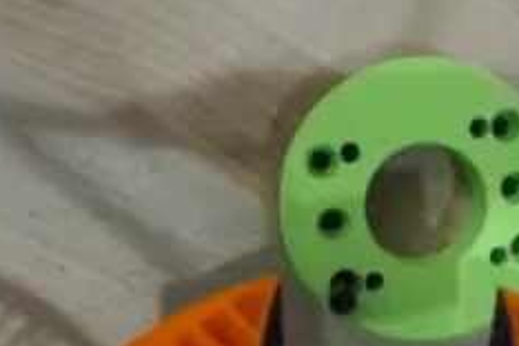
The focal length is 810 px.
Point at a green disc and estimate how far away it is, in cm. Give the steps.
Pixel: (418, 100)
Edge pixels: (421, 58), (421, 340)
Size in pixels = 340 - 58 = 282 px
Real size ≈ 8.6 cm
Distance = focal length · real size / size in pixels = 810 · 8.6 / 282 = 24.7 cm
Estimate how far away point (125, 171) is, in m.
0.252
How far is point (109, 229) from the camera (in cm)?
25.4
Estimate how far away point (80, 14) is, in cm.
24.3
